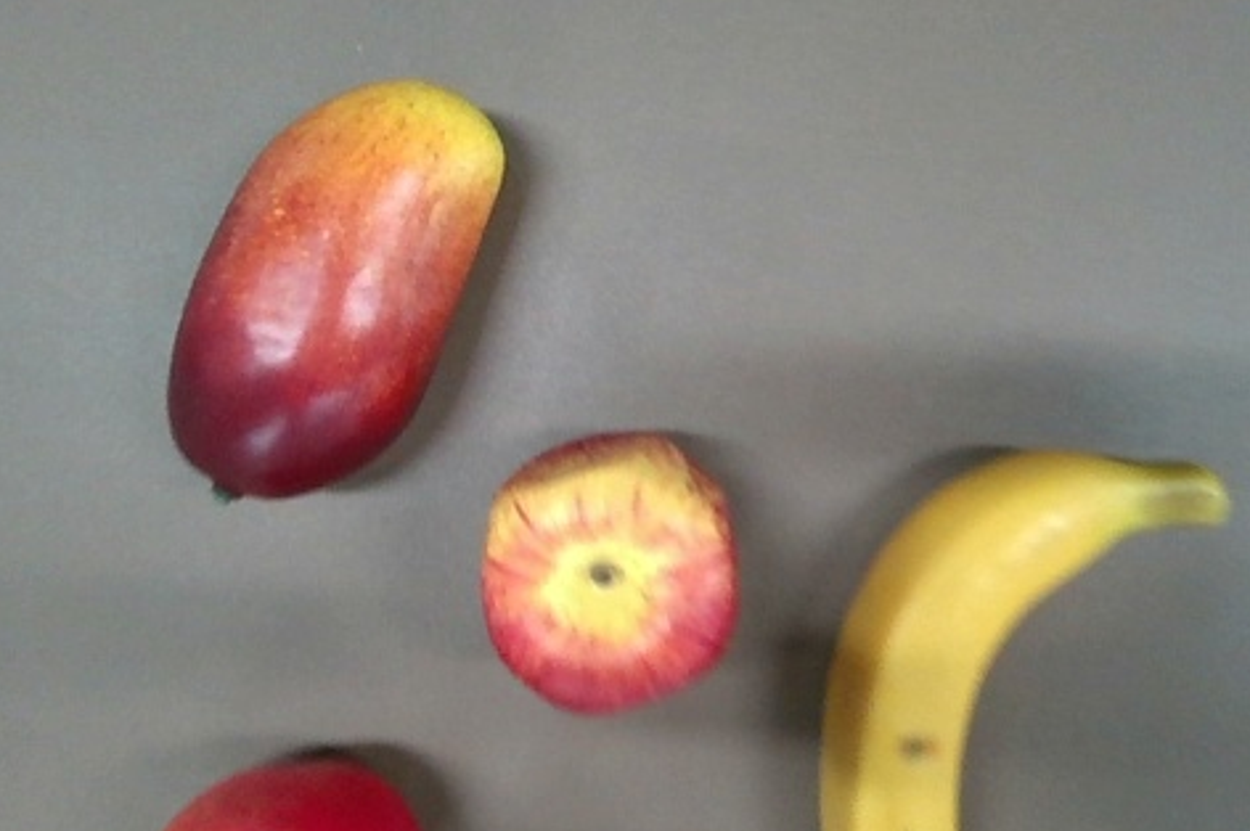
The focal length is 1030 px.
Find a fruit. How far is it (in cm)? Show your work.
Position in the image: (342, 250)
Endpoints: (253, 494), (400, 82)
Apparent span = √((400 − 253)² + (494 − 82)²) = 437 px
Physical span ≈ 11.3 cm
Distance from the camera = focal length × physical span ÷ apparent span = 1030 × 11.3 ÷ 437 = 26.6 cm
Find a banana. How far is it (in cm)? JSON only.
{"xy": [1012, 527], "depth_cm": 27.2}
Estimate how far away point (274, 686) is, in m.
0.322
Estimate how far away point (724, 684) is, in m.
0.316
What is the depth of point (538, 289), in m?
0.304
